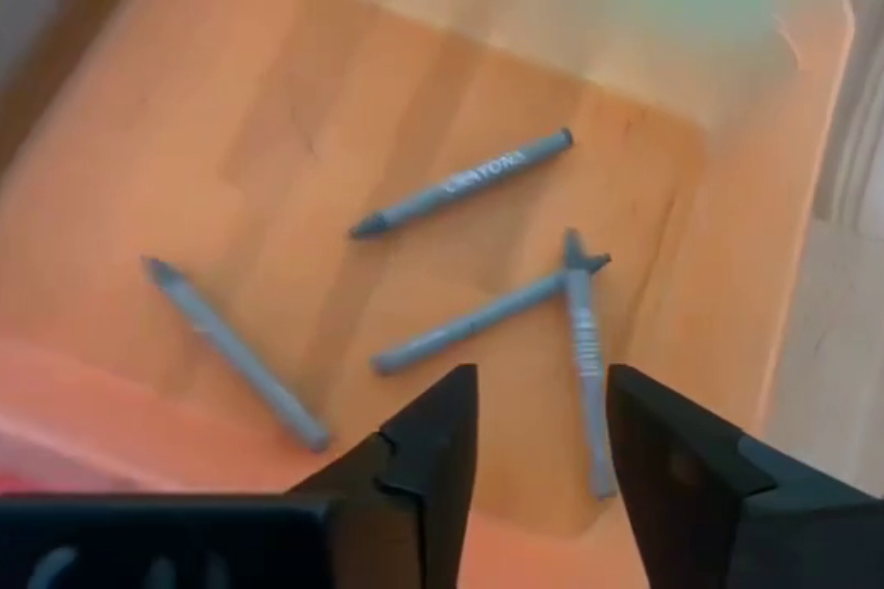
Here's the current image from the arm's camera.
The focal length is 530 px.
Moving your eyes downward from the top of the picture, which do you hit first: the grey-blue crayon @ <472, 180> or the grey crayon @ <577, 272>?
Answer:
the grey-blue crayon
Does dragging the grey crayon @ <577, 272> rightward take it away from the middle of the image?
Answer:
yes
